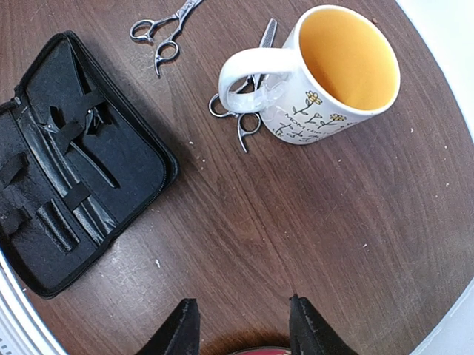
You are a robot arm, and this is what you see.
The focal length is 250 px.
(1) I want to add a text label beside the white patterned mug on its side facing the gripper. Should it go to the right or left of the white patterned mug?
1. left
2. right
Solution: 1.
(2) Placing a thin print of this photo face down on a lightbox and looking down through the paper, which side would the black case at <75, 140> appear on: right or left?
1. right
2. left
Solution: 1.
(3) Which side of the photo is the white patterned mug not on, left or right?
1. left
2. right
Solution: 1.
